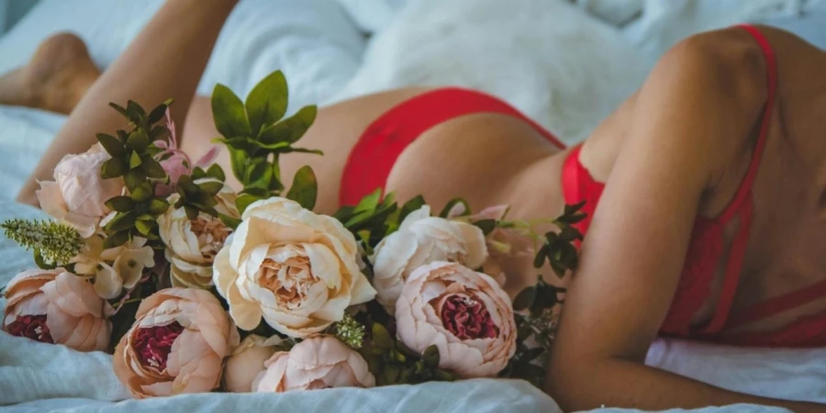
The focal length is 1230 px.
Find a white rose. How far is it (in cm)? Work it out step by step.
Location: (290, 269)
Endpoints: (218, 254), (374, 291)
Size in the image = sqrt((374 - 218)^2 + (291 - 254)^2) = 160 px
Real size: about 11.1 cm
Depth = focal length * real size / size in the image = 1230 * 11.1 / 160 = 85.3 cm
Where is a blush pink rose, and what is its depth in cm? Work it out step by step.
Location: (175, 344)
Endpoints: (121, 382), (223, 309)
Size in the image = sqrt((223 - 121)^2 + (382 - 309)^2) = 125 px
Real size: about 8.8 cm
Depth = focal length * real size / size in the image = 1230 * 8.8 / 125 = 86.6 cm
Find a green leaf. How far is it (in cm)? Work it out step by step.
Location: (267, 102)
Endpoints: (252, 135), (280, 71)
Size in the image = sqrt((280 - 252)^2 + (135 - 71)^2) = 70 px
Real size: about 5.5 cm
Depth = focal length * real size / size in the image = 1230 * 5.5 / 70 = 96.6 cm
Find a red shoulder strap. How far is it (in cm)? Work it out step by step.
Location: (745, 195)
Endpoints: (715, 333), (770, 44)
Size in the image = sqrt((770 - 715)^2 + (333 - 44)^2) = 294 px
Real size: about 28.0 cm
Depth = focal length * real size / size in the image = 1230 * 28.0 / 294 = 117.1 cm
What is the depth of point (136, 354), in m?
0.87
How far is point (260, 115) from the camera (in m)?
0.98
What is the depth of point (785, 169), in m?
1.17
